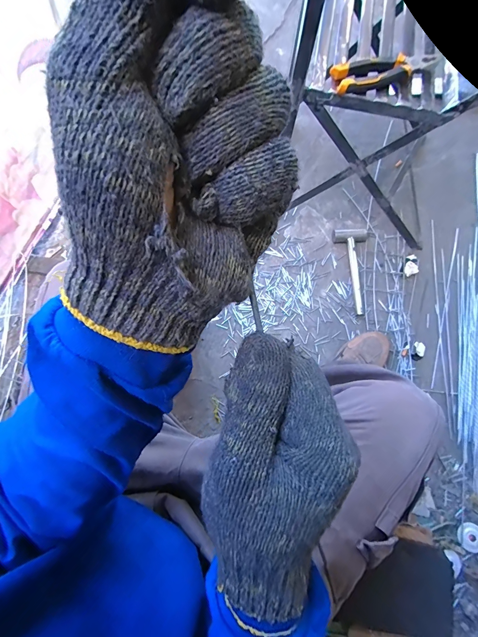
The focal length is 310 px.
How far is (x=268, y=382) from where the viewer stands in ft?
0.49

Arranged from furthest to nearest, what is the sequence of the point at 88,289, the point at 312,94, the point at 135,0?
the point at 312,94 > the point at 88,289 > the point at 135,0

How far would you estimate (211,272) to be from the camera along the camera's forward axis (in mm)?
124

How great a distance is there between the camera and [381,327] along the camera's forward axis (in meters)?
0.87

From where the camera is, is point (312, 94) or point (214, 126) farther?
point (312, 94)

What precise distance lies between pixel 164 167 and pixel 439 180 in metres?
1.17

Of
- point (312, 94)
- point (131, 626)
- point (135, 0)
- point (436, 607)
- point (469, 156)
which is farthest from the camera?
point (469, 156)

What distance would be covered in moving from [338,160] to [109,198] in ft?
3.67

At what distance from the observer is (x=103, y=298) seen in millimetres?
122

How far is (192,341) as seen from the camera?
0.500 ft

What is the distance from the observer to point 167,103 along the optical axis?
0.10m

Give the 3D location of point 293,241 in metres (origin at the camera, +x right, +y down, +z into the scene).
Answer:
(0.166, -0.235, 0.936)

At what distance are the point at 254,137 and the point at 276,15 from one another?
4.932ft

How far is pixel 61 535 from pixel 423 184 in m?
1.20

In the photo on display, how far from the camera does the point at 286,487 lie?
0.471 ft

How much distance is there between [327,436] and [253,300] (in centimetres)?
7.4

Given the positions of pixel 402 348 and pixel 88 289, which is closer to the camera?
pixel 88 289

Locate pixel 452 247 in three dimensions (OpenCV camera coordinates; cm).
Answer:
(63.5, -21.0, 91.8)

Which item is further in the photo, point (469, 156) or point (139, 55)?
point (469, 156)

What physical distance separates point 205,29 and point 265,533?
0.20 metres

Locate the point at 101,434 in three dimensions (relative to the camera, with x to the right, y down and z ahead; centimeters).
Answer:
(-7.7, 6.4, 17.2)

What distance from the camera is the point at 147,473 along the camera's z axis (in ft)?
1.16

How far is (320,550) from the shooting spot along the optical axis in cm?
31.3
